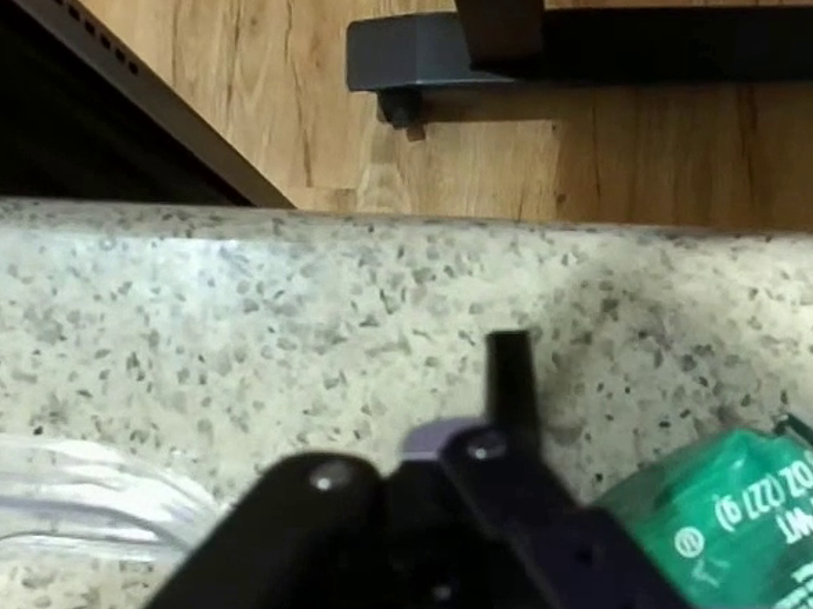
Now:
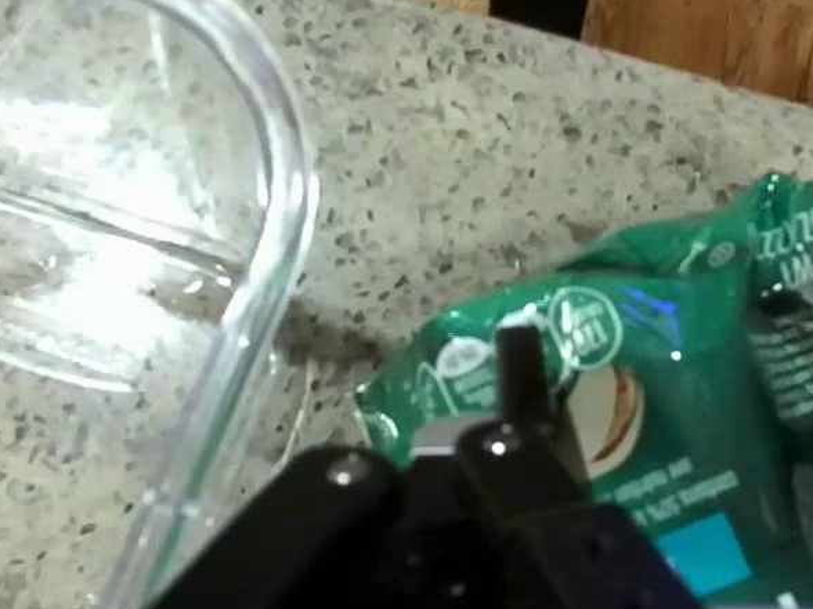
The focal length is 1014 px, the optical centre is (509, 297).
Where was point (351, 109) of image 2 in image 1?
[323, 364]
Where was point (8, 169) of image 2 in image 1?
[32, 513]
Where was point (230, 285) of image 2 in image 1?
hidden
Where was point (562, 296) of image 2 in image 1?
out of view
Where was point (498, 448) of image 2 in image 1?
on the gripper
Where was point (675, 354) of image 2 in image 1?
out of view
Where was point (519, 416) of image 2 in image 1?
on the gripper
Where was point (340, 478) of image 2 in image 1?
on the gripper
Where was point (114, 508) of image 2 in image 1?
out of view
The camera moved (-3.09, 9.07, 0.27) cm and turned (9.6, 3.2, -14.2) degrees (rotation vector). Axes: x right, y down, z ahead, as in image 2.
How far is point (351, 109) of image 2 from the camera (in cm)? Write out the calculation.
Same point in image 1: (323, 364)
Lens distortion: small
With the camera's turn undone = (323, 364) rotated by (-9.6, -3.2, 14.2) degrees = (227, 481)
Shift in y = 481 - 109 = 372 px
Pixels from centre = 481 - 297 = 184 px
Depth = (focal length * move down - pixels from centre * move ahead) / shift = (1014 * 9.07 - 184 * 0.27) / 372 = (9196.98 - 49.68) / 372 = 9147.3 / 372 = 24.6 cm
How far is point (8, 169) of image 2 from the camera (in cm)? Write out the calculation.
Same point in image 1: (32, 513)
Lens distortion: small
With the camera's turn undone = (32, 513) rotated by (-9.6, -3.2, 14.2) degrees = (-124, 563)
Shift in y = 563 - 169 = 394 px
Pixels from centre = 563 - 297 = 266 px
Depth = (focal length * move down - pixels from centre * move ahead) / shift = (1014 * 9.07 - 266 * 0.27) / 394 = (9196.98 - 71.82) / 394 = 9125.16 / 394 = 23.2 cm
